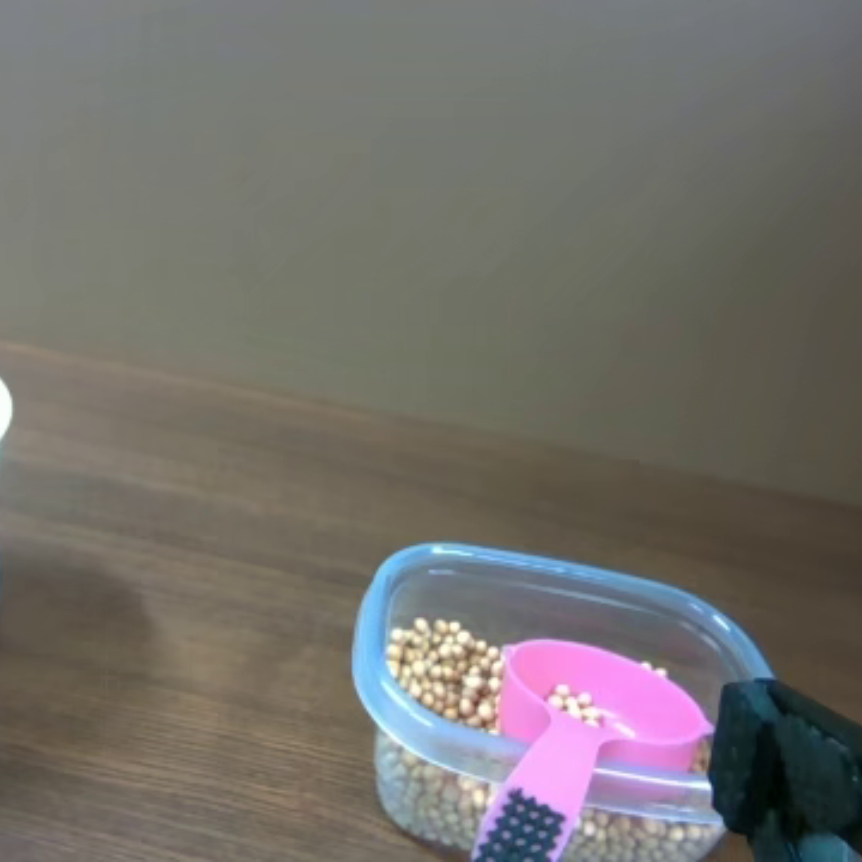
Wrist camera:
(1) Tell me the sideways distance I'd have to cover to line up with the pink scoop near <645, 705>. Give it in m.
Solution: right: 0.111 meters
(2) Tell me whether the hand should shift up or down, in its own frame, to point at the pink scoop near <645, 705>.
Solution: down
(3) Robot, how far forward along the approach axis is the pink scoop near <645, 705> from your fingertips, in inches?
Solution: 6.5 inches
